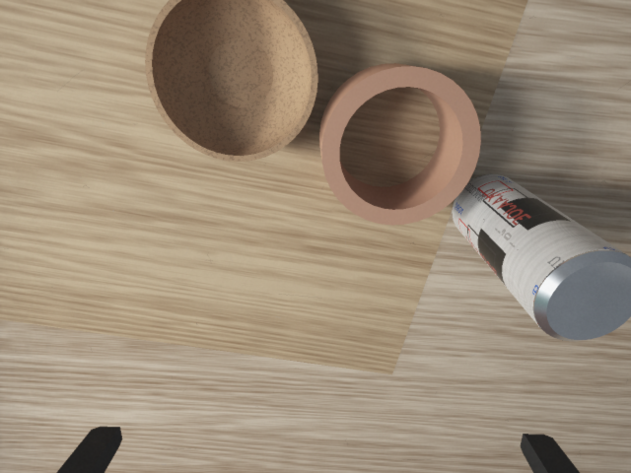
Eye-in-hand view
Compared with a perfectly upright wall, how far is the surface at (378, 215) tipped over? Approx. 90 degrees.
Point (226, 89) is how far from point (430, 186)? Approx. 15.4 cm.
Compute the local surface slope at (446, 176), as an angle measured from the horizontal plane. Approx. 89 degrees.
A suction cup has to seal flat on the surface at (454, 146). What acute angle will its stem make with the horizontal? Approx. 0 degrees.
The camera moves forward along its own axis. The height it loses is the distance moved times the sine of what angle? Approx. 65 degrees.
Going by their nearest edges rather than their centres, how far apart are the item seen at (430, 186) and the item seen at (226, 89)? Approx. 1.1 cm.
